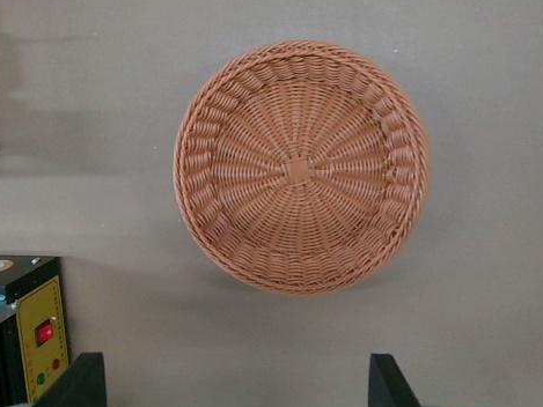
**Locate the basket with one point.**
(300,164)

**Estimate how far from the lens the surface at (475,253) is.**
Depth: 57.3 cm.

